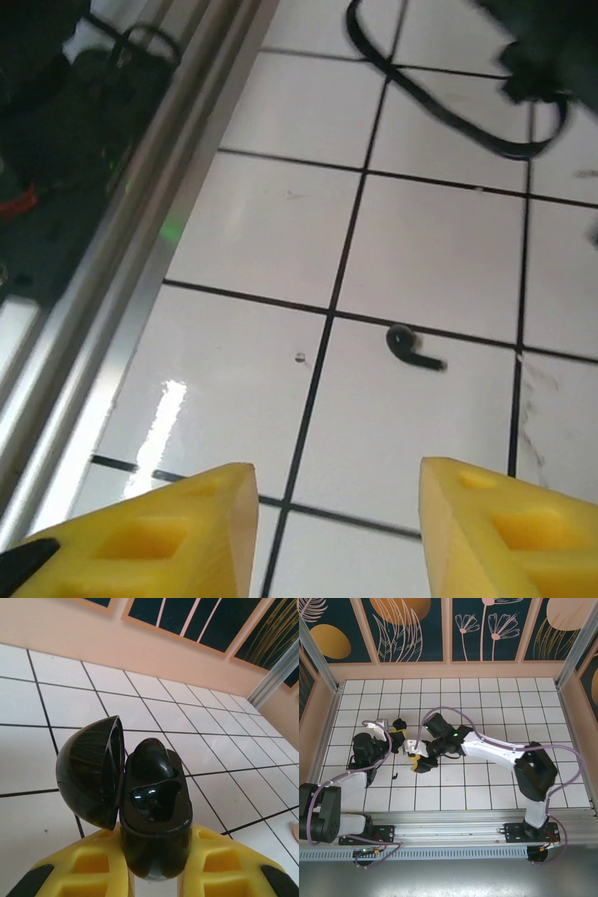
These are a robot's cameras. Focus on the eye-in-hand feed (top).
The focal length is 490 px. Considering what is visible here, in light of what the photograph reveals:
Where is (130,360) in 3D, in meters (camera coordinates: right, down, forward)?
(-0.089, 0.033, 0.265)

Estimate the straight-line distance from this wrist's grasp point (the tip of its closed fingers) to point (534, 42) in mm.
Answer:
103

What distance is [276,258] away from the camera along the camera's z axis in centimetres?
28.5

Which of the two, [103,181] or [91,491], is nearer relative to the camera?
[91,491]

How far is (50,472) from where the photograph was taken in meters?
0.25

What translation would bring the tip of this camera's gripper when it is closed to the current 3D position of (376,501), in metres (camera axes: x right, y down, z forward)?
(0.029, 0.058, 0.130)

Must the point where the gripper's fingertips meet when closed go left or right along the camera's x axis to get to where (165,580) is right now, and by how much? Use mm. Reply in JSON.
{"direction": "left", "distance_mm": 22}

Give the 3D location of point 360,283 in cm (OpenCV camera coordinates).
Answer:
(3.5, -0.9, 27.3)

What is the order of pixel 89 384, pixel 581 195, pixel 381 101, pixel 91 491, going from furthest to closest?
pixel 381 101 > pixel 581 195 > pixel 89 384 > pixel 91 491

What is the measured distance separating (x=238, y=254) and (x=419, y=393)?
0.420ft

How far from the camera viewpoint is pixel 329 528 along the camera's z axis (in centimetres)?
22.0

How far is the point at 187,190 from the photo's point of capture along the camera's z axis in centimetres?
31.3

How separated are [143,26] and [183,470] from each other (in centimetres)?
32.1

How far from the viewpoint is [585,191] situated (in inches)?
11.35

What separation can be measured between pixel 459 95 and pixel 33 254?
0.944 ft

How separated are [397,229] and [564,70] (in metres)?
0.18

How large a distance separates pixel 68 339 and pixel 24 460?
0.06 meters

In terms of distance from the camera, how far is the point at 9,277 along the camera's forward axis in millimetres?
283

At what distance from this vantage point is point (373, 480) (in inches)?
8.94

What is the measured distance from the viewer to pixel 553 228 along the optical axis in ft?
0.91

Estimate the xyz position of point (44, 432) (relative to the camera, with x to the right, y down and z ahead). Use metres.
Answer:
(-0.128, 0.067, 0.254)

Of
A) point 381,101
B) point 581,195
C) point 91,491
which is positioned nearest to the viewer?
point 91,491

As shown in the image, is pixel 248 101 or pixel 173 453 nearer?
pixel 173 453

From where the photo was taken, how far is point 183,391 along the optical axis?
0.25 meters

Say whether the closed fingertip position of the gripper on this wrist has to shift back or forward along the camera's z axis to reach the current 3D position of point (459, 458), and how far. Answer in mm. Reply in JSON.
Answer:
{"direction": "forward", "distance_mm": 135}

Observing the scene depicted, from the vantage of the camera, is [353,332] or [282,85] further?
[282,85]

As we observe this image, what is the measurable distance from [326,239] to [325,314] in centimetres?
4.8
